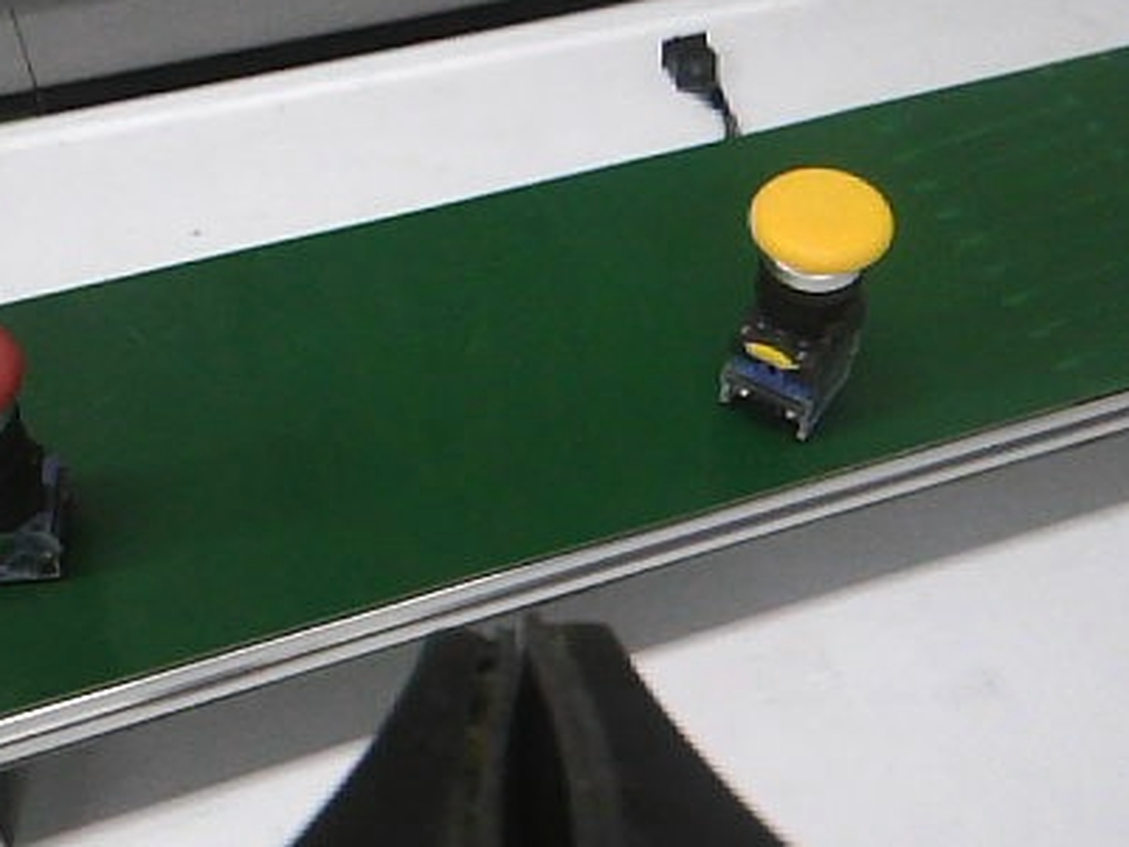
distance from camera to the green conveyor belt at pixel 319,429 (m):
0.418
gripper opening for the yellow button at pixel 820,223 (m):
0.037
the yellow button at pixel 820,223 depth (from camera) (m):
0.365
